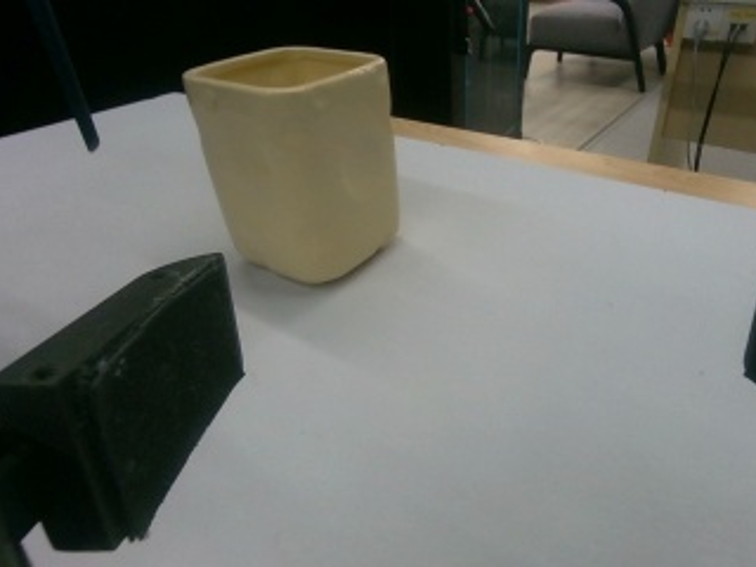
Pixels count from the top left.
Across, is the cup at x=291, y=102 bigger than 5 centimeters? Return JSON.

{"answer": true}

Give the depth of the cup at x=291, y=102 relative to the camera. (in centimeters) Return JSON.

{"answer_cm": 23}

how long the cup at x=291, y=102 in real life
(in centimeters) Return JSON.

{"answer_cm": 14}

